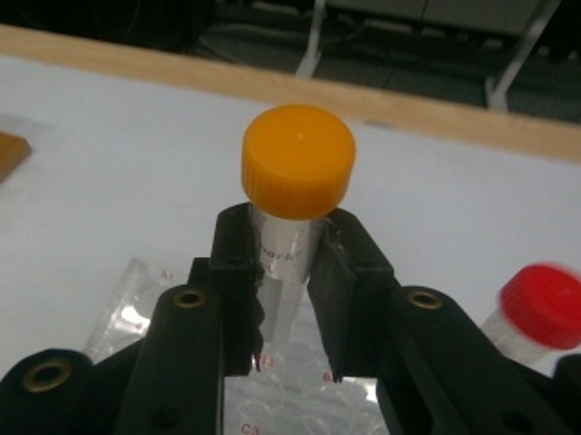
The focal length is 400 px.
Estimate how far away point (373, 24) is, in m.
1.890
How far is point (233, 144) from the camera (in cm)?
33.6
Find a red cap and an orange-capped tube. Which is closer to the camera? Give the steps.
Red cap: pixel (549, 299), depth ≈ 10.0 cm
Orange-capped tube: pixel (300, 140), depth ≈ 5.8 cm
Comparison: 5.8 < 10.0
Answer: orange-capped tube
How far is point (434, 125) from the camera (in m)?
0.400
